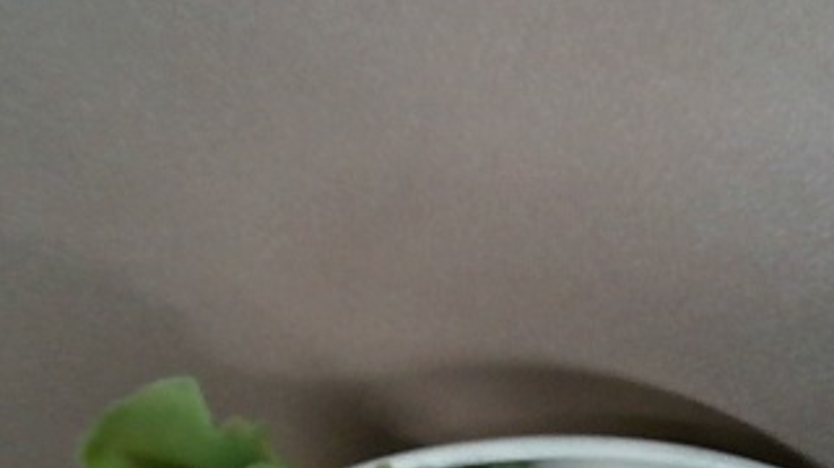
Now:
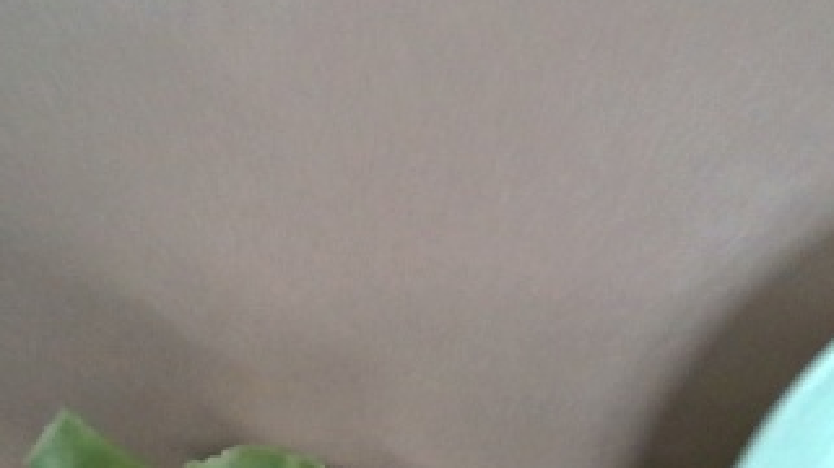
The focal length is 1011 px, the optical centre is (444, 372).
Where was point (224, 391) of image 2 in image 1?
[419, 267]
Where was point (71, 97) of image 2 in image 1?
out of view
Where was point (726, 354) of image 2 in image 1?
out of view
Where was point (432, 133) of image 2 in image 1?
out of view
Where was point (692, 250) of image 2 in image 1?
out of view
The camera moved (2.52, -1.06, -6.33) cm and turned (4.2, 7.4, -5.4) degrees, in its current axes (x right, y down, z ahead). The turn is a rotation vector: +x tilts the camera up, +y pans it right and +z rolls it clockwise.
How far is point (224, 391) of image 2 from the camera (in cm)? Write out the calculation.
Match in image 1: (419, 267)
Lens distortion: small
Without the rotation = (419, 267) rotated by (-4.2, -7.4, 5.4) degrees = (294, 333)
Disparity in x = 294 − 224 = 70 px
Pixels from centre = 294 − 444 = -150 px
Depth = (focal length × move right − pixels from centre × move ahead) / disparity = (1011 × 2.52 − (-150) × (-6.33)) / 70 = (2547.72 − 949.5) / 70 = 1598.22 / 70 = 22.8 cm
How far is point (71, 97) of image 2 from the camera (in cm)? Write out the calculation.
Match in image 1: out of view, so can't triangulate
Estimated depth ≈ 20.9 cm
